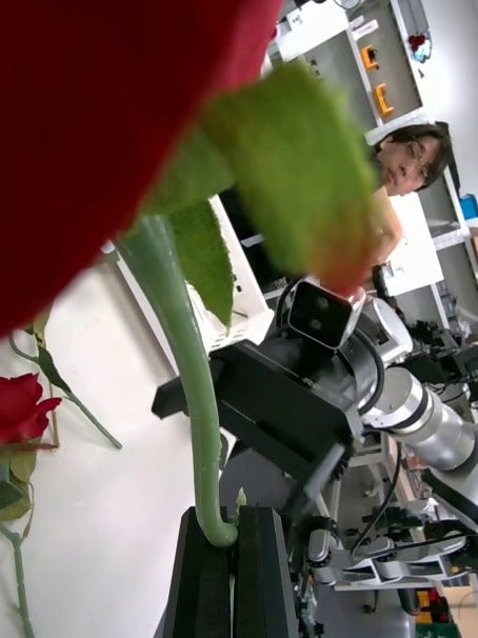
> How far is the spot at [369, 64] from me, looking through this camera (m)?
roughly 4.3 m
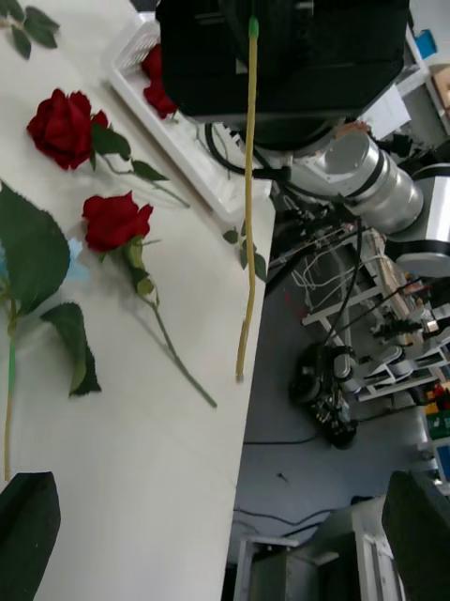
> How far is the spot at [373, 149] from me, looking through this camera (m)?
roughly 0.4 m
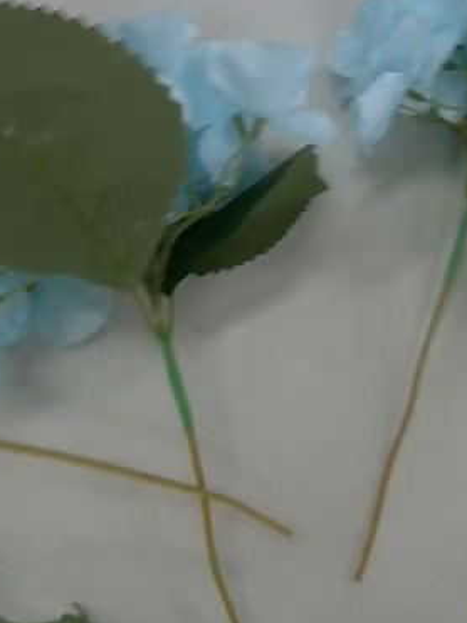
> How far is the spot at [202, 502] from me, looking through this camera (m)?
roughly 0.3 m
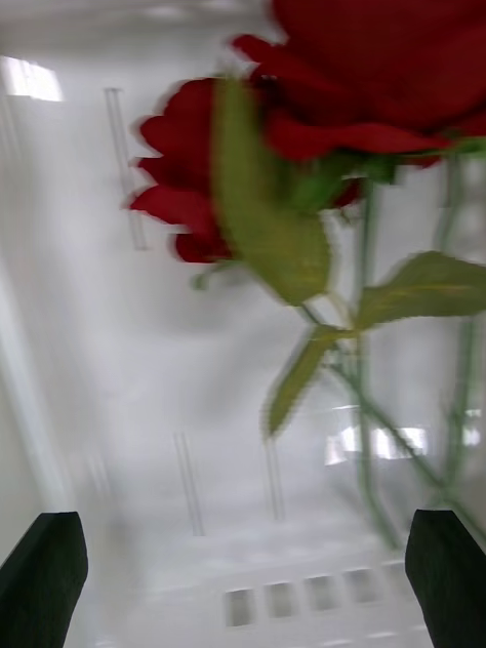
> How far is the spot at [348, 245] from me, looking through this camera (m)?
roughly 0.2 m
